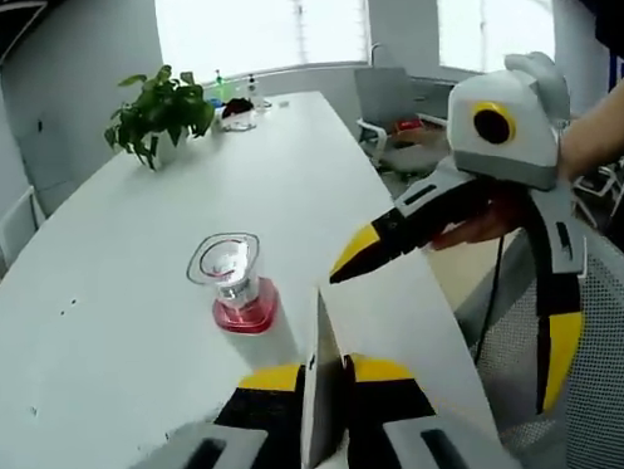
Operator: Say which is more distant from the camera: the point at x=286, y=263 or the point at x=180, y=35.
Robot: Probably the point at x=180, y=35.
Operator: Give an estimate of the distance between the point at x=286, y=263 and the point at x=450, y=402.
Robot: 0.273 m or so.
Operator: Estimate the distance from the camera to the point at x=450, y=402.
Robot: 0.191 m.
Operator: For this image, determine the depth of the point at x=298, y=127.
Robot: It's roughly 0.903 m from the lens.
